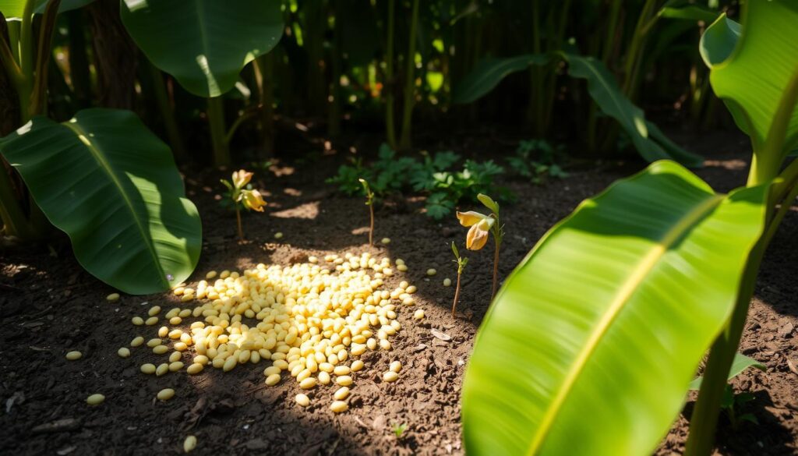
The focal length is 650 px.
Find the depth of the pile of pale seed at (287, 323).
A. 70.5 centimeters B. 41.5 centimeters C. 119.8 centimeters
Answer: A
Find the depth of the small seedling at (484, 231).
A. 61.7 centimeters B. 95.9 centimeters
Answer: A
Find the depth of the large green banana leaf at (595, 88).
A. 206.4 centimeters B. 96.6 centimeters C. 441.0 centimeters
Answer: B
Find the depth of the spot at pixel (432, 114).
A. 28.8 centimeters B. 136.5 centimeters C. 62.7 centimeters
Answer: B
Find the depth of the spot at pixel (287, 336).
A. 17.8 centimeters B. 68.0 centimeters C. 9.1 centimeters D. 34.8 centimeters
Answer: B
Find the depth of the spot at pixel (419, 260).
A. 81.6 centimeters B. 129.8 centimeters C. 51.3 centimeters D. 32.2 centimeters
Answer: A
